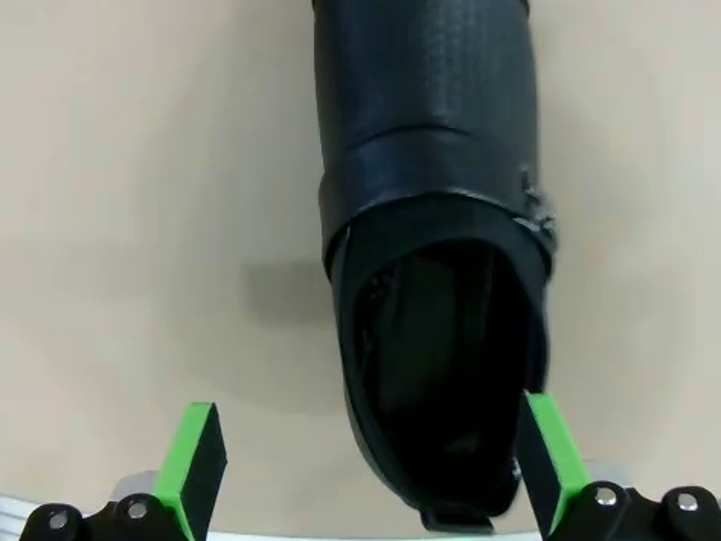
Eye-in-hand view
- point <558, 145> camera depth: 9.1 inches.
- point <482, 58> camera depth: 6.5 inches.
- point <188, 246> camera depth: 9.5 inches.
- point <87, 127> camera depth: 8.7 inches.
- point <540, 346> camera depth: 6.6 inches.
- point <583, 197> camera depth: 9.4 inches.
